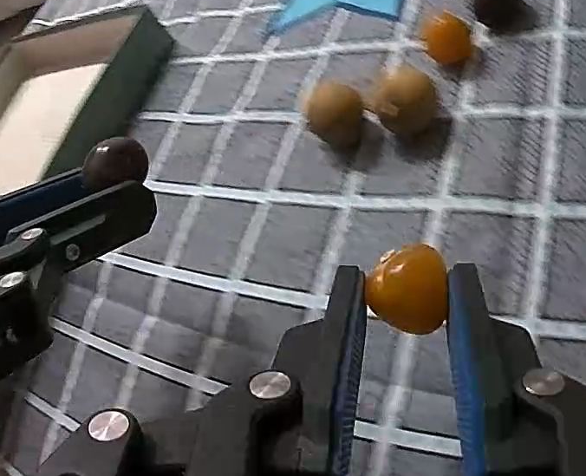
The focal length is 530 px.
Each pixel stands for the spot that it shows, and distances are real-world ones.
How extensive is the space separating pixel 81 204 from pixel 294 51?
155 mm

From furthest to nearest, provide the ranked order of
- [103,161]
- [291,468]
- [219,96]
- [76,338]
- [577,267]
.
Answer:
1. [219,96]
2. [76,338]
3. [103,161]
4. [577,267]
5. [291,468]

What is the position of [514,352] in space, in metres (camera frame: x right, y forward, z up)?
(0.037, 0.084, -0.021)

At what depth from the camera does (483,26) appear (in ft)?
0.714

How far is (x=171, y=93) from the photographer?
302mm

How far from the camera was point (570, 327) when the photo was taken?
14.9 centimetres

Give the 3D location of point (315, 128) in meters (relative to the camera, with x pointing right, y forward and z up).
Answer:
(0.009, 0.217, 0.045)

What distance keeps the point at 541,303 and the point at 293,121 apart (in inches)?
5.52

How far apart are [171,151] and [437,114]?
0.141 m

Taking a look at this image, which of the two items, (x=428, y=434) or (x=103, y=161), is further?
(x=103, y=161)

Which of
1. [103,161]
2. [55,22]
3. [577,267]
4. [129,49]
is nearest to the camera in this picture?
[577,267]

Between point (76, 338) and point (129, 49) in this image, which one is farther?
point (129, 49)

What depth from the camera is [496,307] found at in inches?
6.43

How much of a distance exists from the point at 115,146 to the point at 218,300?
7.5 centimetres

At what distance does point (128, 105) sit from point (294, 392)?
26.9cm

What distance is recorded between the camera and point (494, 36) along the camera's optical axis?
212 mm

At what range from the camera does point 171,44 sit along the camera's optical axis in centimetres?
32.8

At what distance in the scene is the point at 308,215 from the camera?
8.52 inches

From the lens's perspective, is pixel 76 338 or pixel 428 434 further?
pixel 76 338

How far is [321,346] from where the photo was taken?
91 millimetres

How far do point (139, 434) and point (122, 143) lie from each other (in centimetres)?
12.8

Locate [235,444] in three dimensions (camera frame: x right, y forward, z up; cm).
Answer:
(-0.9, 6.9, -2.8)

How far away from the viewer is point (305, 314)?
0.645ft
